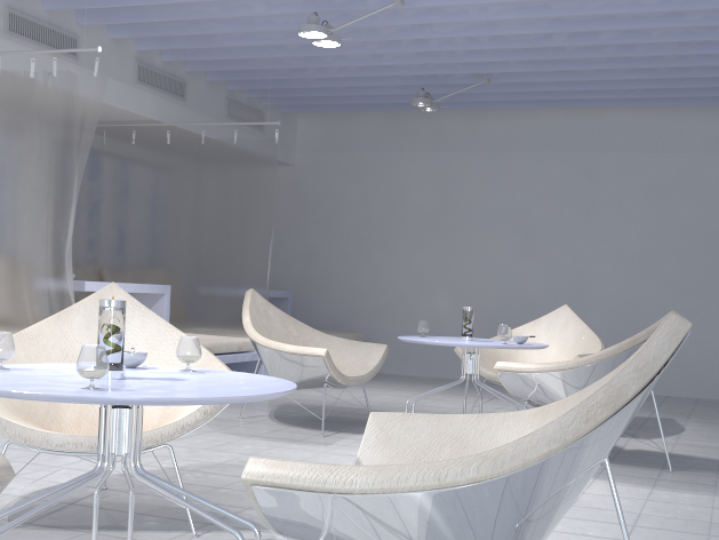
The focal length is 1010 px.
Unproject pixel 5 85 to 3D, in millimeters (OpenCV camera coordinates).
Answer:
(-1921, -998, 5550)

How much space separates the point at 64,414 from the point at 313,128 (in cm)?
705

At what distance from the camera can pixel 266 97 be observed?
9447 millimetres

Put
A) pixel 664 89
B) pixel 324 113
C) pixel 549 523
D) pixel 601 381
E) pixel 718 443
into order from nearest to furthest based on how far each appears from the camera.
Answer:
pixel 549 523, pixel 601 381, pixel 718 443, pixel 664 89, pixel 324 113

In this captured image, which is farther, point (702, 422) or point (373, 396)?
point (373, 396)

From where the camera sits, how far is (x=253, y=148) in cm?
752

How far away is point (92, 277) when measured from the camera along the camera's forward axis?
7.94 m

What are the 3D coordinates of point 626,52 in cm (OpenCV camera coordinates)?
(181, -147, 694)

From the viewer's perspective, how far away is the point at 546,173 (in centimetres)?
931

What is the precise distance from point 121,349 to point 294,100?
282 inches

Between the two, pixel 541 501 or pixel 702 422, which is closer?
pixel 541 501

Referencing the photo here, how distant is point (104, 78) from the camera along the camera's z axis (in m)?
5.35

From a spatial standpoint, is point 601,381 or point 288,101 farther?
point 288,101

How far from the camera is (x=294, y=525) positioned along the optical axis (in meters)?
1.80

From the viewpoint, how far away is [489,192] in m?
9.49

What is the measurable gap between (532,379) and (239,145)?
3.56m

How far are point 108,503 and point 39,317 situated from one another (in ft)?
7.37

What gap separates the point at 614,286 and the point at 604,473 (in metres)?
4.67

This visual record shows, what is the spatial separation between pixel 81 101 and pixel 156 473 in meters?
2.29

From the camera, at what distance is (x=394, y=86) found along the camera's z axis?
8639mm

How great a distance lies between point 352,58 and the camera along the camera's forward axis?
7.65 meters

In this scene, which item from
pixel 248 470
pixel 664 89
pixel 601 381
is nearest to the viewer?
pixel 248 470

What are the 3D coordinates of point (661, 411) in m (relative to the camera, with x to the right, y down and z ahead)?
(2.24, 1.05, 7.49)
